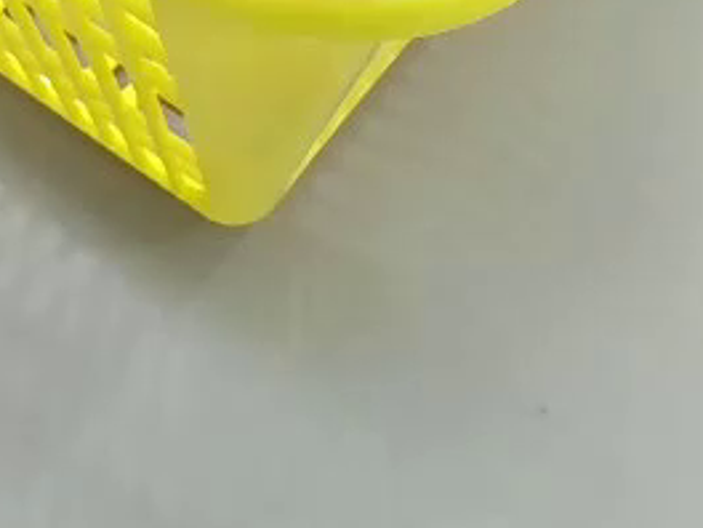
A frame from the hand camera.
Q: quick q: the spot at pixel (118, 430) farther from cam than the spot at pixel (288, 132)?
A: yes
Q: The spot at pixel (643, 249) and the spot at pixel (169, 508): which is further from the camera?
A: the spot at pixel (643, 249)
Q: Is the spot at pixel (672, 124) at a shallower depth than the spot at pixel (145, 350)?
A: no
